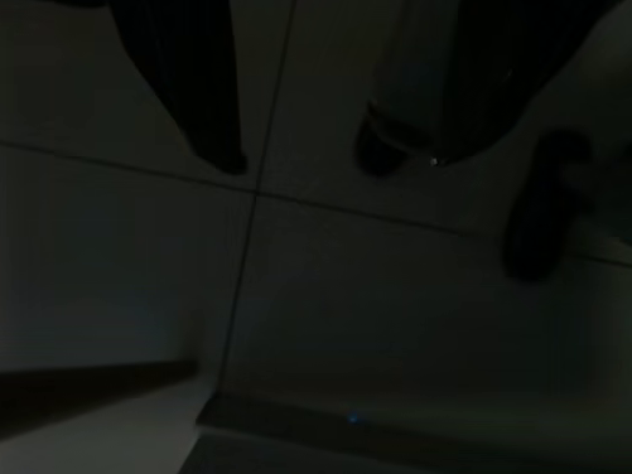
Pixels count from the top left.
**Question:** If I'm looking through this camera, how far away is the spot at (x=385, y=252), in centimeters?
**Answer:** 64.9 centimetres.

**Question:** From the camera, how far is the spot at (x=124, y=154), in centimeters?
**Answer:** 64.9 centimetres.

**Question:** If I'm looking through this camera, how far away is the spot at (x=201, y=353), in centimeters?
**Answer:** 65.6 centimetres.

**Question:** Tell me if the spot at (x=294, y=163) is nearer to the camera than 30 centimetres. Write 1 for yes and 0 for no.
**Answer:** 0

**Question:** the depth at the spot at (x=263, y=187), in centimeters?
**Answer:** 64.8 centimetres.

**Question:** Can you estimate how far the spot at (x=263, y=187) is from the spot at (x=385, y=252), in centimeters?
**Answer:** 17.9 centimetres.

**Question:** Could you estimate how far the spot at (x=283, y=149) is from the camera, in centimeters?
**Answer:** 64.5 centimetres.

